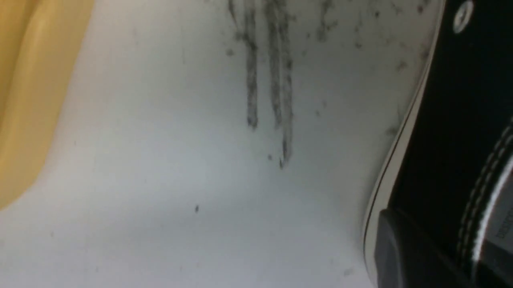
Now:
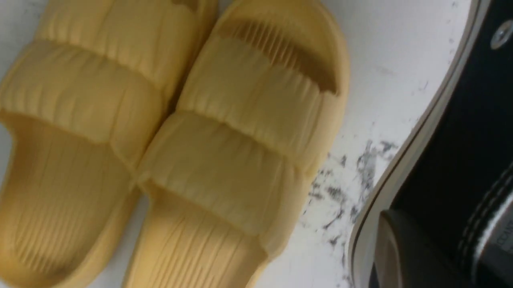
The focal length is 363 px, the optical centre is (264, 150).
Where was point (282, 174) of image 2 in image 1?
out of view
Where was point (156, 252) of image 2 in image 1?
out of view
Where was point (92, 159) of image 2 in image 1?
out of view
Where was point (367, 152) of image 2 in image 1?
out of view
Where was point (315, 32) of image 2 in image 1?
out of view
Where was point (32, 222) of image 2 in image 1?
out of view
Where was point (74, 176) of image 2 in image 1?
out of view
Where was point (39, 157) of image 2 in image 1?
out of view
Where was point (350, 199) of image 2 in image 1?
out of view
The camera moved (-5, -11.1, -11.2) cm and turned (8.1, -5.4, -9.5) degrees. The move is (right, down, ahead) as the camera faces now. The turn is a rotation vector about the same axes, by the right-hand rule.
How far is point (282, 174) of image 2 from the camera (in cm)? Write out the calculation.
In image 1: out of view, so can't triangulate
Depth ≈ 20.4 cm
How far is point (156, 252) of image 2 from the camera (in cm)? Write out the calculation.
In image 1: out of view, so can't triangulate
Depth ≈ 24.7 cm
